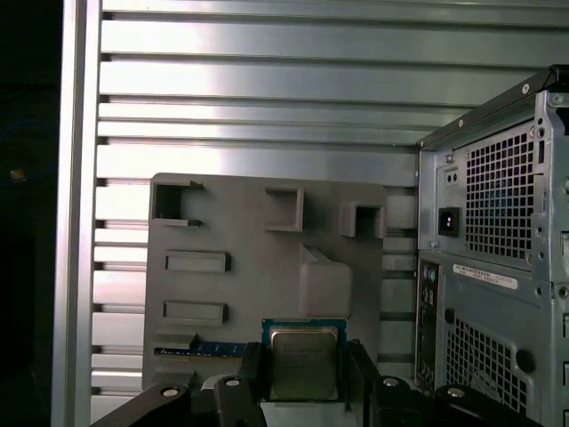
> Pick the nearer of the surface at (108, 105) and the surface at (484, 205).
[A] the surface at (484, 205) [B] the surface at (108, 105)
[A]
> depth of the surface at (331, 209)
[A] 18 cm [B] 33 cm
[B]
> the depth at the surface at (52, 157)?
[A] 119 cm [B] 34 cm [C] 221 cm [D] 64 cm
[A]
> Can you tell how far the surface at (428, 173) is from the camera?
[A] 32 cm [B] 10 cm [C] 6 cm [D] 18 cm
[A]
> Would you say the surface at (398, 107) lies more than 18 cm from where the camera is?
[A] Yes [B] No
[A]
